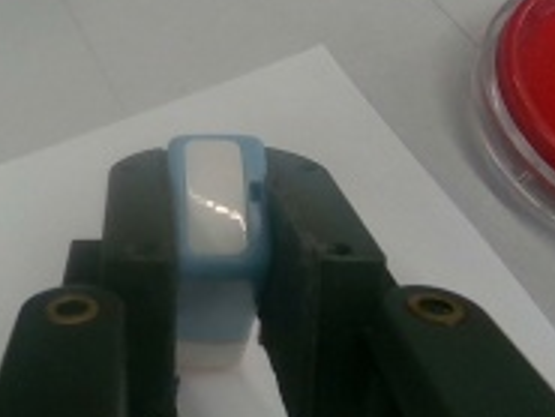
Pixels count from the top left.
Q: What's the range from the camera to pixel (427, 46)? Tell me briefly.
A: Looks like 0.179 m.
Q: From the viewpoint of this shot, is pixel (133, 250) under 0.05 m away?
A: no
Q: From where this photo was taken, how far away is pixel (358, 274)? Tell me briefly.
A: 0.075 m from the camera.
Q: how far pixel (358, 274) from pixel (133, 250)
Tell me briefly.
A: Around 0.025 m.
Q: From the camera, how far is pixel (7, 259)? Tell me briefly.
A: I'd estimate 0.134 m.
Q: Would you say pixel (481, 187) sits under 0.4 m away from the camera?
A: yes
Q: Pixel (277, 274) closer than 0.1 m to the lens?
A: yes
